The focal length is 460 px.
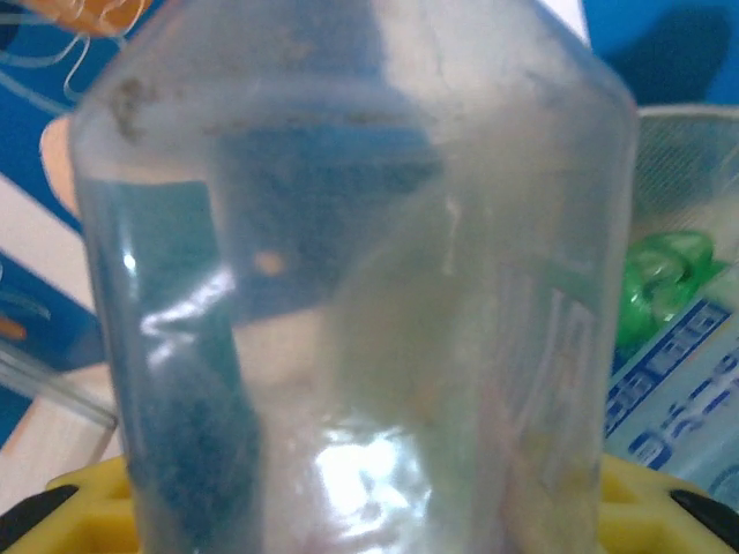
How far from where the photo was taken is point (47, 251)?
0.55 metres

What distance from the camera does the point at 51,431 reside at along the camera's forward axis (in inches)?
31.66

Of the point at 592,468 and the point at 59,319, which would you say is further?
the point at 59,319

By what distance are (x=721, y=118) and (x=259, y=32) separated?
0.24 m

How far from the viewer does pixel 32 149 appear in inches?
16.91

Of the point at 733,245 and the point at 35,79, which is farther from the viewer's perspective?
the point at 35,79

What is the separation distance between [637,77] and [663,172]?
0.08 meters

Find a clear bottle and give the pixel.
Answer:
[346, 289]

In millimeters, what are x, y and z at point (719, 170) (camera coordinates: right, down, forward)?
(198, -60, 252)

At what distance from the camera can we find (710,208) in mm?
271

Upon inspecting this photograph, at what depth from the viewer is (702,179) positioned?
0.26m

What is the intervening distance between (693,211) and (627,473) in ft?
0.91

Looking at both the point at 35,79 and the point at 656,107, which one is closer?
the point at 656,107

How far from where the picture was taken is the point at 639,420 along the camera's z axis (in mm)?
192

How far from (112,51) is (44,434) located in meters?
0.74

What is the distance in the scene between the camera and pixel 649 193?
0.962 feet

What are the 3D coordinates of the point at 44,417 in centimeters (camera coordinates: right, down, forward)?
(-57.6, 25.0, 80.1)

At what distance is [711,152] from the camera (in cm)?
25.0
